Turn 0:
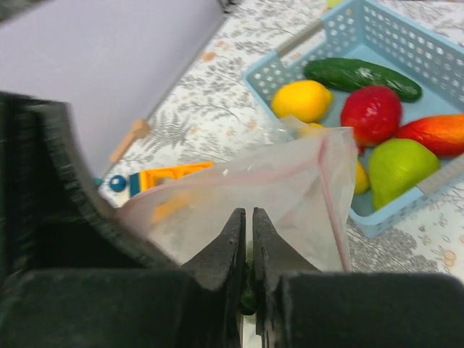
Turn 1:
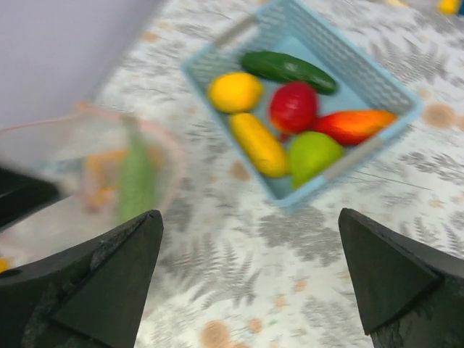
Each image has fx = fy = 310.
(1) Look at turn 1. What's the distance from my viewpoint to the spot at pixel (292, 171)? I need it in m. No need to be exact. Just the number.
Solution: 0.41
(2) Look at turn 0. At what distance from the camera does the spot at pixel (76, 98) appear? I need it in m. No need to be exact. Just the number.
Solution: 0.62
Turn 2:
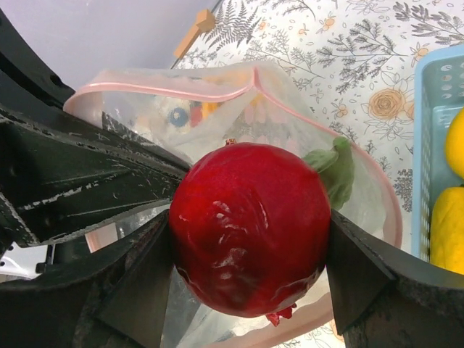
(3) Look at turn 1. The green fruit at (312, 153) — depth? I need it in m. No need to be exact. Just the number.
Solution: 0.39
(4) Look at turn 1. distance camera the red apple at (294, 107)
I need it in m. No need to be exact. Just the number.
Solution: 0.42
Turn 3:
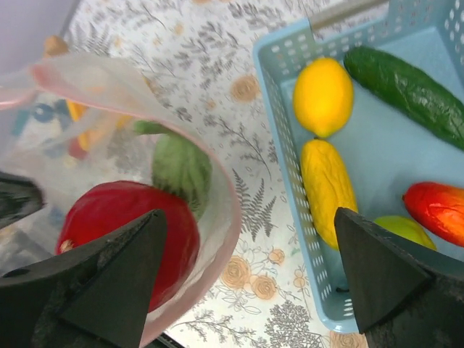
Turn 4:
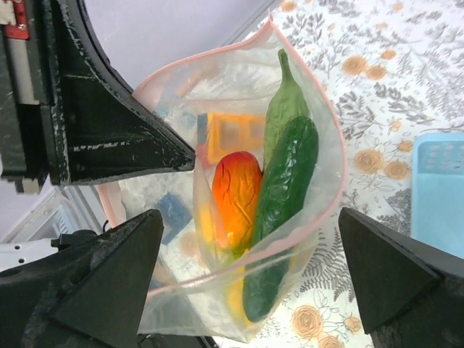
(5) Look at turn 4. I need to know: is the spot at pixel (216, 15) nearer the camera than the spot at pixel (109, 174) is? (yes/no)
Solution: No
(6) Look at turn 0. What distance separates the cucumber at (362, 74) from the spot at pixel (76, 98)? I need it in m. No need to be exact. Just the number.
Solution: 0.52
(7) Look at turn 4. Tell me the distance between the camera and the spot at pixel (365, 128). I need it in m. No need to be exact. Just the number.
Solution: 0.47
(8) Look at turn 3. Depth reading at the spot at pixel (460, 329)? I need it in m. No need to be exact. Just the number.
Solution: 0.06
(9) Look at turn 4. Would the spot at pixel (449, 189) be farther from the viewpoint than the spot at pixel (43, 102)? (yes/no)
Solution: Yes
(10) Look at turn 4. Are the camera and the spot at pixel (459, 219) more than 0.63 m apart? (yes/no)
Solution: No
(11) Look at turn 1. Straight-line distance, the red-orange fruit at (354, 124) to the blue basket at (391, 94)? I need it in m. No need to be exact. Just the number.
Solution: 0.06
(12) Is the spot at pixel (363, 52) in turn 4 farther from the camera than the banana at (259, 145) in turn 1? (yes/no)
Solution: Yes
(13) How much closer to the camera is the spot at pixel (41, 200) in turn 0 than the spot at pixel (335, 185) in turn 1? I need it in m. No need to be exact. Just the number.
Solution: 0.33
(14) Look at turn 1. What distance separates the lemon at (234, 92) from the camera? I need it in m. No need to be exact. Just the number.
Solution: 0.48
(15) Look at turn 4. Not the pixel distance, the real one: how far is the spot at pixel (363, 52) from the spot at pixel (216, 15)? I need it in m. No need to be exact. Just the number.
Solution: 0.34
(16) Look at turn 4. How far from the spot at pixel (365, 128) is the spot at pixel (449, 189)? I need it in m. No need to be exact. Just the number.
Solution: 0.14
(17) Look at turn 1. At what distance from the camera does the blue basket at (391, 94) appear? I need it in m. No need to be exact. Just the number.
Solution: 0.38
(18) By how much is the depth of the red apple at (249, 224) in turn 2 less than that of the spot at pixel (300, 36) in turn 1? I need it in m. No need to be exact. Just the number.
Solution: 0.42
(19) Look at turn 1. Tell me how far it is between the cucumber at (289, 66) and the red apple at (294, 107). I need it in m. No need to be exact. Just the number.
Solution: 0.10
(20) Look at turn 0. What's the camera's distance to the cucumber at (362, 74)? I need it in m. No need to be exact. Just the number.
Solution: 0.42
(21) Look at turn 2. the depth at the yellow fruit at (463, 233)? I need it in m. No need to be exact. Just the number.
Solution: 0.24
